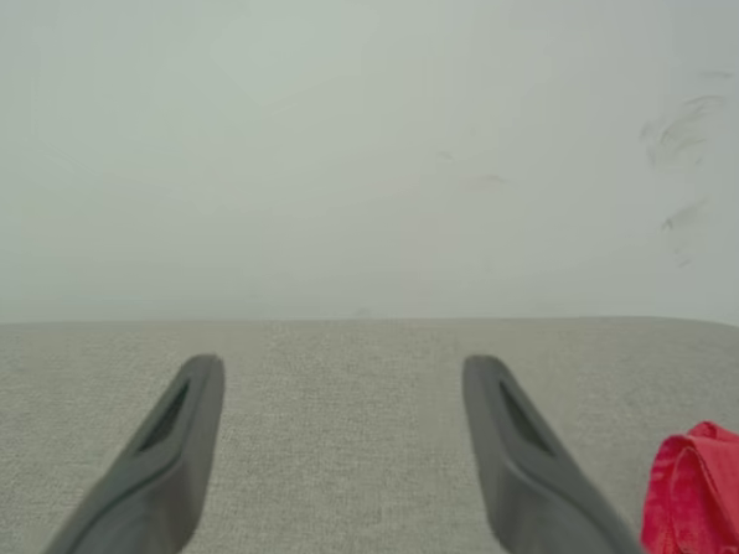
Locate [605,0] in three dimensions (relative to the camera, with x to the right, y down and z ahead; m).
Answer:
(0.217, -0.253, 0.593)

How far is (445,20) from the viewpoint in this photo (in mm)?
602

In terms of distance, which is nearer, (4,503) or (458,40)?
(4,503)

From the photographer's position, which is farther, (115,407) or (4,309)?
(4,309)

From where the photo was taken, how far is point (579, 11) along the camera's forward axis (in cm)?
59.6

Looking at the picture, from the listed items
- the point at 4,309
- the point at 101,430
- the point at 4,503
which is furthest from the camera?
the point at 4,309

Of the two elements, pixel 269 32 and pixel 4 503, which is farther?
pixel 269 32

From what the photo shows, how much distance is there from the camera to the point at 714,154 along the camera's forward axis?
64.1 cm

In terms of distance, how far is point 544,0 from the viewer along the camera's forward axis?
1.946 feet

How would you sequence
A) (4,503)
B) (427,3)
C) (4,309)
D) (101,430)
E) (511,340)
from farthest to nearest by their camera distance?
1. (4,309)
2. (427,3)
3. (511,340)
4. (101,430)
5. (4,503)

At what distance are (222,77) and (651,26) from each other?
1.353ft

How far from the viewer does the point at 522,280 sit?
697 millimetres

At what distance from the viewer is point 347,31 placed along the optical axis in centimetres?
60.6

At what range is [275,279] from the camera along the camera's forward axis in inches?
27.76

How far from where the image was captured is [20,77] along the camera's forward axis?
2.053 ft

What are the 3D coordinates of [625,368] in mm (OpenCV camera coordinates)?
(178, 65, 427)

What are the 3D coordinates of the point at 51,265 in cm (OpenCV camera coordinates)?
(-37.7, -1.4, 70.3)

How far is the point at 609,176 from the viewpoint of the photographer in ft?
2.138

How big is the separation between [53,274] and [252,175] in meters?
0.276

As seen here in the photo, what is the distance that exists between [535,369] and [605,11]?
36.8 centimetres

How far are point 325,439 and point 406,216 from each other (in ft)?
1.200

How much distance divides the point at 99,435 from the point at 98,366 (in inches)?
3.84

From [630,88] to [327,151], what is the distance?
0.303 meters
